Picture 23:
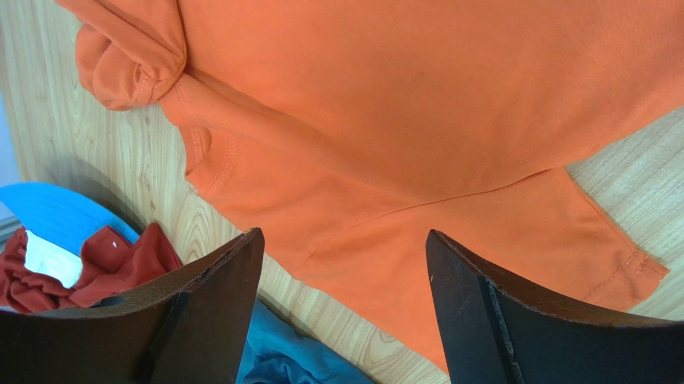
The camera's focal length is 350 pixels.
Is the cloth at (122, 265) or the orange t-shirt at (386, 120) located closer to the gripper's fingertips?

the orange t-shirt

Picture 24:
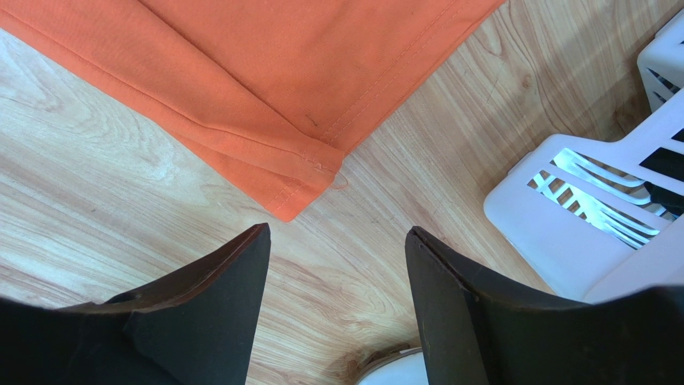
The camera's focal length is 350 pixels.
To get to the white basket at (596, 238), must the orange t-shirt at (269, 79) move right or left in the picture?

right

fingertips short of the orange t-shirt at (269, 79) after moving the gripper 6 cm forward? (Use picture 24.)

yes

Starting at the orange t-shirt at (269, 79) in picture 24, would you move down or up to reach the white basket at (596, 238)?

down

